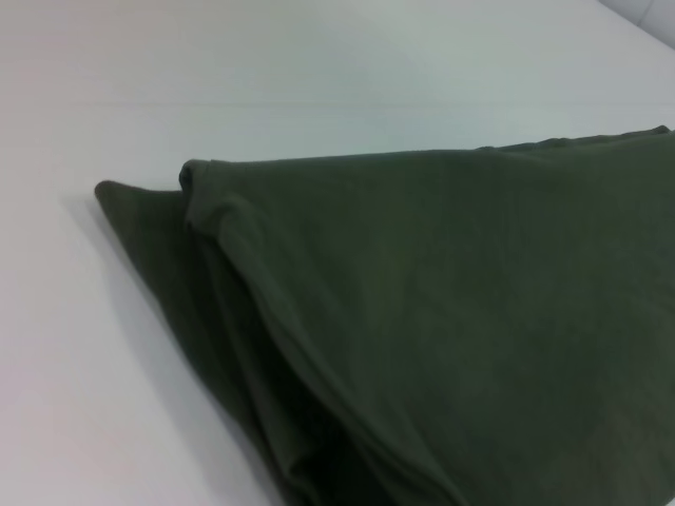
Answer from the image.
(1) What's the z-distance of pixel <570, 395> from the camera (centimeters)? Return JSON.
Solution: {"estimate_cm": 27.8}
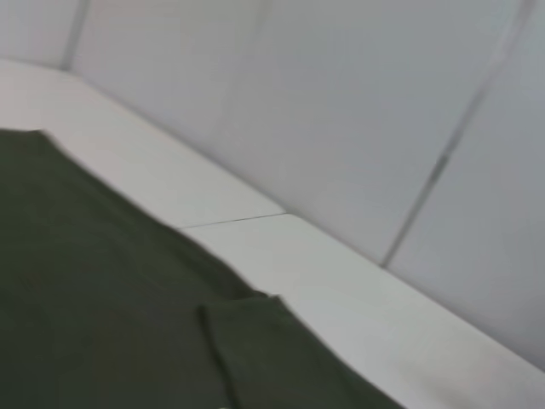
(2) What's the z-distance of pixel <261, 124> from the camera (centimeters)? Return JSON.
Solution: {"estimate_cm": 89.6}
